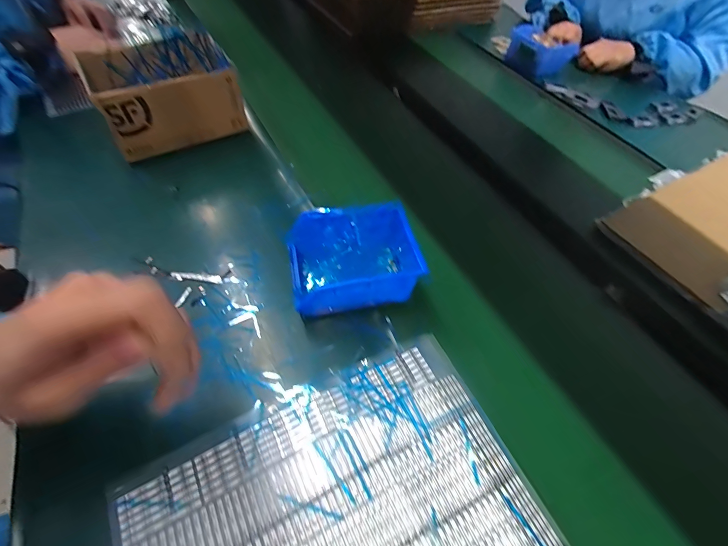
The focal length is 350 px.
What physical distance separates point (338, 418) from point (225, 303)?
0.187m

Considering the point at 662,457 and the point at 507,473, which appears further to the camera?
the point at 662,457

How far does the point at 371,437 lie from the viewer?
32.5cm

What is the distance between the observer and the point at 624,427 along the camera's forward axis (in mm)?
453

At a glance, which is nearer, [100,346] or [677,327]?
[100,346]

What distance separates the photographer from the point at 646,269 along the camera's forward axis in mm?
493

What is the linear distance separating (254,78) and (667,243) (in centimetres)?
101.7

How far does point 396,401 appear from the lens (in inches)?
13.63

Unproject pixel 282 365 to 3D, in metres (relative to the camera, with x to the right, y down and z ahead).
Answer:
(-0.086, 0.096, 0.362)

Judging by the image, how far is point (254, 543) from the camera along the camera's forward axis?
0.906 feet

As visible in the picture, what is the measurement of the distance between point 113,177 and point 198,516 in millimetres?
702

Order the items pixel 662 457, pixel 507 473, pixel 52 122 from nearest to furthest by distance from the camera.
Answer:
pixel 507 473, pixel 662 457, pixel 52 122

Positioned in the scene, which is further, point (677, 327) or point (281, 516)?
point (677, 327)

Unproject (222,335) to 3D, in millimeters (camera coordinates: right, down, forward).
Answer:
(-156, 69, 381)

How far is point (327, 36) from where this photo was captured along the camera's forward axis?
98.6 centimetres

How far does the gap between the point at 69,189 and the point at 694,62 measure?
1509 mm

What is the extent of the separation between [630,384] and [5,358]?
61.0 cm

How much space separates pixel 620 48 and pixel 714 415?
898mm

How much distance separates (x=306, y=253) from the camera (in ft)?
1.380

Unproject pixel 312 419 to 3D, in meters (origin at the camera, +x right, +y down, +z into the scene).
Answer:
(-0.049, 0.140, 0.330)

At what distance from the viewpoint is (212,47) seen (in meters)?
0.588

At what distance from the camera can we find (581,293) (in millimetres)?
498

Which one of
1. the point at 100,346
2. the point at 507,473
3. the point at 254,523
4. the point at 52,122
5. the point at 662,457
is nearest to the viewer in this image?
the point at 100,346
